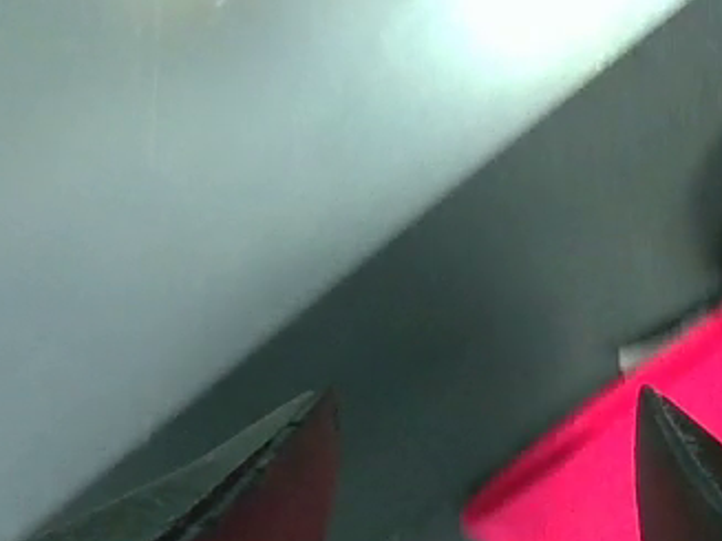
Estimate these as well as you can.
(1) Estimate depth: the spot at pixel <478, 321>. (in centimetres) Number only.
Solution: 19
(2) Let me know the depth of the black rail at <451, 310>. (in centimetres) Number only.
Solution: 19
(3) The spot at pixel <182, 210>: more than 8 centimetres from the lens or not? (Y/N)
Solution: Y
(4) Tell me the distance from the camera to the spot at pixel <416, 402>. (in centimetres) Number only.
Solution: 19
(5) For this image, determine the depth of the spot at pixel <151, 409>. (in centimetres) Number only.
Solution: 20
